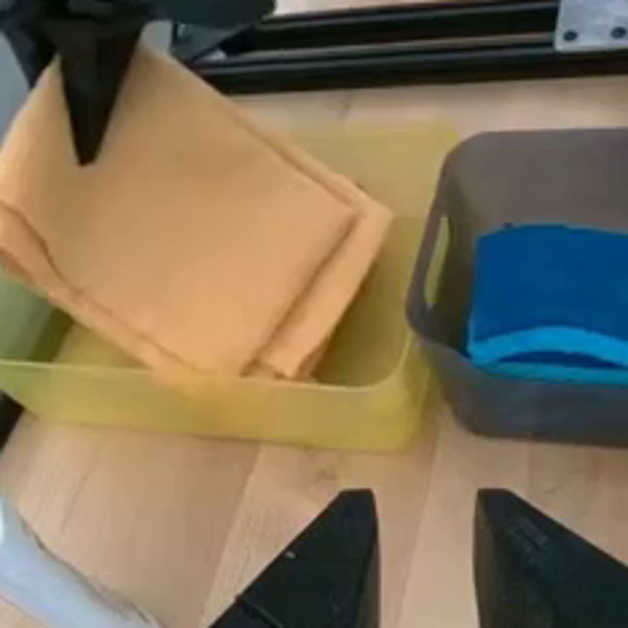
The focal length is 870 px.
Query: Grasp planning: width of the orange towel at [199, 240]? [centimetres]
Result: Approximately 17.7cm.
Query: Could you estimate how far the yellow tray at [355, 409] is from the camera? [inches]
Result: Approximately 15.9in.
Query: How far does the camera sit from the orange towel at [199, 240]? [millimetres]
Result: Approximately 439mm.
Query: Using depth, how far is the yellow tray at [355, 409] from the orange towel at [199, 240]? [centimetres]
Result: Approximately 11.9cm.
